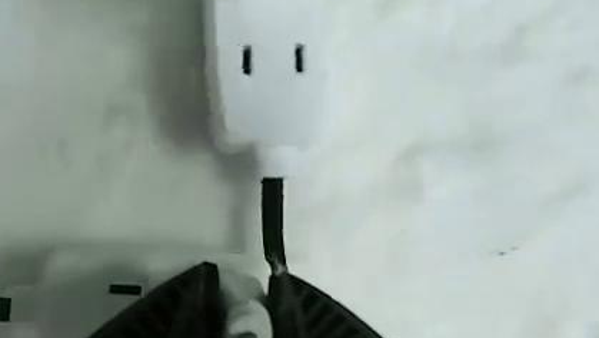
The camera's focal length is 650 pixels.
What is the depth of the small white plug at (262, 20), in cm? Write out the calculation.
True size ≈ 2.7 cm
Edge pixels: (205, 24), (318, 17)
Size in the image = sqrt((318 - 205)^2 + (24 - 17)^2) = 113 px
Depth = focal length * true size / size in the image = 650 * 2.7 / 113 = 15.5 cm
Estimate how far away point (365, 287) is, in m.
0.162
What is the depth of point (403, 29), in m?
0.170
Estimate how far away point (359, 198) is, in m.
0.164
